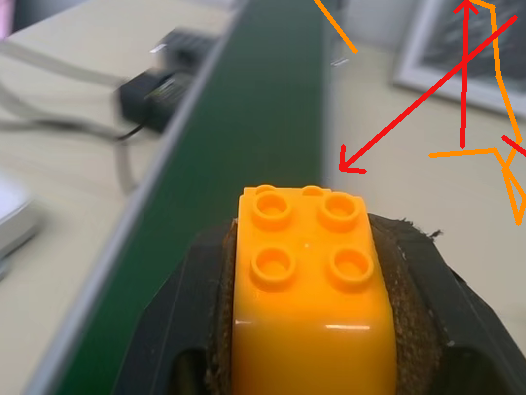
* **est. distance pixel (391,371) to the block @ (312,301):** 20 millimeters
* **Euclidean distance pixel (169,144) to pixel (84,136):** 144 millimeters
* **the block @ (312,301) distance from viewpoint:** 73 millimeters
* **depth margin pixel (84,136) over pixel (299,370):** 262 millimeters
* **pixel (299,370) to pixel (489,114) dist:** 495 millimeters
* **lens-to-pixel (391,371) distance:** 72 millimeters
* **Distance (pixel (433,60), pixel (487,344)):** 479 millimeters
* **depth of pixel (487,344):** 59 millimeters
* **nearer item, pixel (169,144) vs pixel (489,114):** Pixel (169,144)
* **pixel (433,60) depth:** 461 millimeters
